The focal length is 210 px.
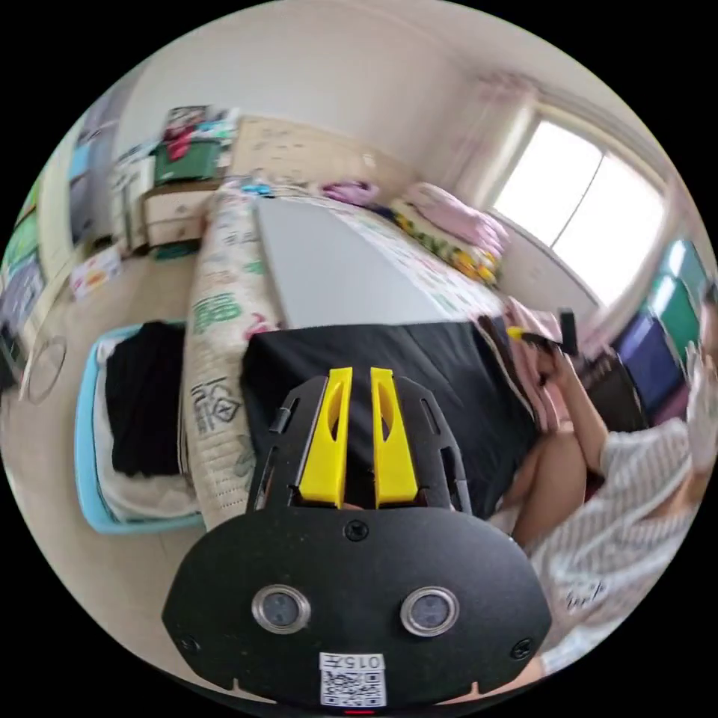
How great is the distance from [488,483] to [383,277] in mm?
641

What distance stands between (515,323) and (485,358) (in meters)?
0.228

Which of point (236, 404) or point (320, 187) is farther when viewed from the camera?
point (320, 187)

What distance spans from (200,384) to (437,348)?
435 mm

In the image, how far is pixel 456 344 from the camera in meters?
0.471

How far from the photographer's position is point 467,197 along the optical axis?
1.590m

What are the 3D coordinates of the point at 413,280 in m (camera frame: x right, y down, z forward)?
(0.203, -0.335, 0.771)

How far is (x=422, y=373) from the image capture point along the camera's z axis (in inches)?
14.08

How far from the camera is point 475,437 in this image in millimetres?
319

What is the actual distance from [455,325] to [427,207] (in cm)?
155.7

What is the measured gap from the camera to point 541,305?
141.6 centimetres

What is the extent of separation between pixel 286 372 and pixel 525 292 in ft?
7.018

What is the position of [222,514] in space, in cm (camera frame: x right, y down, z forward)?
(-15.9, 16.9, 17.1)

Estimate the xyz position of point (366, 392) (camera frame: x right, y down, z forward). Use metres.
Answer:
(0.006, 0.035, 0.280)

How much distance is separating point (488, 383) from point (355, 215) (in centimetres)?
154.0

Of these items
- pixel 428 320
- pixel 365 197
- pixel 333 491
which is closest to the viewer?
pixel 333 491

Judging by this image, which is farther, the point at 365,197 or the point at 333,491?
the point at 365,197

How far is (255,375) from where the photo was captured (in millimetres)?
266

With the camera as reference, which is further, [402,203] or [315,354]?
[402,203]

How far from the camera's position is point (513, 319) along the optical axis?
0.604 metres

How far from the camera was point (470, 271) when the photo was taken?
4.477ft

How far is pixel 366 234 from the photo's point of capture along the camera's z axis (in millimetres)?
1031

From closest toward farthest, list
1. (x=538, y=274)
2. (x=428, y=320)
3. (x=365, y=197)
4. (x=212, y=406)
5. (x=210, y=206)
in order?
(x=212, y=406)
(x=428, y=320)
(x=210, y=206)
(x=538, y=274)
(x=365, y=197)
